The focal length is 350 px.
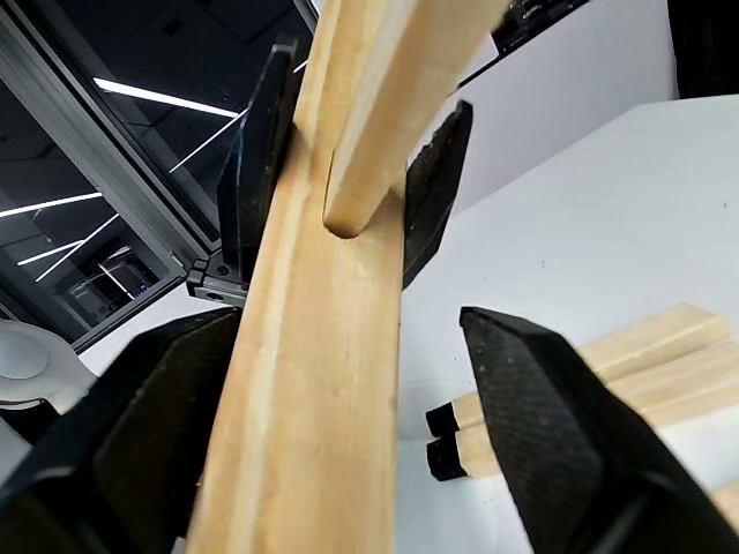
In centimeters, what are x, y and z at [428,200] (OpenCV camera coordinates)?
(2.0, -2.8, 10.0)

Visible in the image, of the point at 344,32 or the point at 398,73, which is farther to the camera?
the point at 344,32

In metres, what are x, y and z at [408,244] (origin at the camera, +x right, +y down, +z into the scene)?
(0.014, -0.016, 0.104)

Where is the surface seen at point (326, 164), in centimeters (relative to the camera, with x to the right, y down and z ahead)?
(-0.9, -3.7, 9.8)

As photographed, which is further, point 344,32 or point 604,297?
point 604,297

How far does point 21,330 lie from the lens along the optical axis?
10.29 inches

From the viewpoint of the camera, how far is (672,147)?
49.8cm

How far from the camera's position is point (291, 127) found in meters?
0.10

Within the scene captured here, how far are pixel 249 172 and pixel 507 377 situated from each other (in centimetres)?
8.7

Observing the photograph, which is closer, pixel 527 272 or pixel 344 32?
pixel 344 32

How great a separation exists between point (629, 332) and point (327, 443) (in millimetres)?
309

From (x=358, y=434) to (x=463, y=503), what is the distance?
9.81 inches

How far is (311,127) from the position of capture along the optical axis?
0.10 metres

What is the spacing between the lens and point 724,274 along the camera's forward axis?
294mm

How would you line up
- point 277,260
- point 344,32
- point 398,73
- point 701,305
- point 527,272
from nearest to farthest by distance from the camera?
point 398,73, point 277,260, point 344,32, point 701,305, point 527,272

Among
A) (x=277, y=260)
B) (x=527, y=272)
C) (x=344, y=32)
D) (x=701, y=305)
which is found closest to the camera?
(x=277, y=260)

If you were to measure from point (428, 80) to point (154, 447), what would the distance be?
76mm

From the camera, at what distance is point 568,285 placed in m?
0.40

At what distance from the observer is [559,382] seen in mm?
61

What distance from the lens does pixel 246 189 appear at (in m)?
0.10

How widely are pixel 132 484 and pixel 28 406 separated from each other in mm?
272

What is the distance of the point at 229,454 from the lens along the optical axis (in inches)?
2.70

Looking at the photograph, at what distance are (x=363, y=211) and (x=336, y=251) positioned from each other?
12 millimetres
